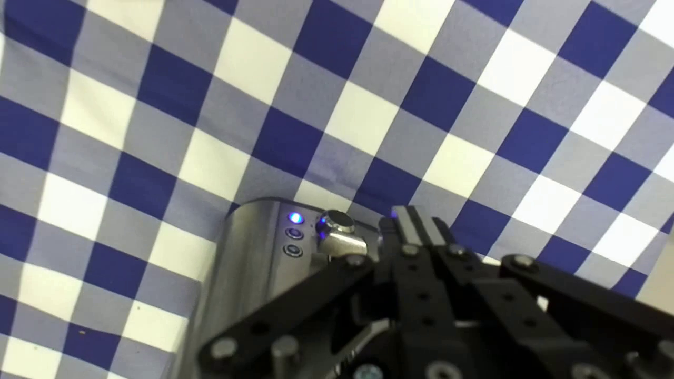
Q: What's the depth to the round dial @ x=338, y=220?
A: About 0.267 metres
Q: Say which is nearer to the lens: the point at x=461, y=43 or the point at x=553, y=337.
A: The point at x=553, y=337
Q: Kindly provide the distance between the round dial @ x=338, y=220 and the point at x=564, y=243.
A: About 0.210 metres
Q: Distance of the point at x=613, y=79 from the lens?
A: About 0.287 metres
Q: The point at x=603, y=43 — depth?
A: About 0.277 metres
